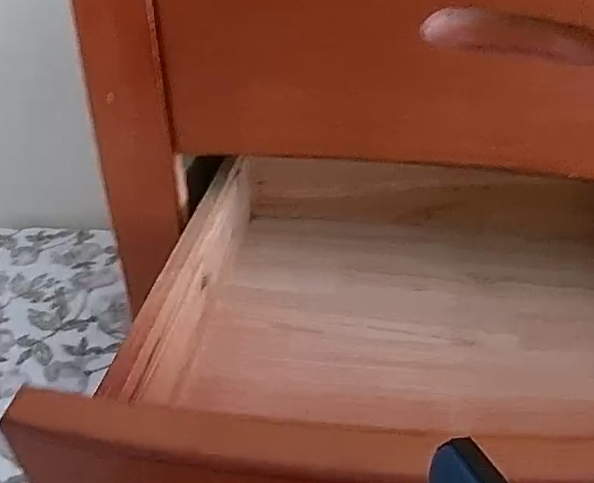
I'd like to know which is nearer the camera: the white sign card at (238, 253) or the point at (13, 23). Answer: Not in frame.
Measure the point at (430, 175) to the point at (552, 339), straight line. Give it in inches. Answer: 6.2 in.
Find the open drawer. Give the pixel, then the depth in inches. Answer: (448, 331), 13.0 in
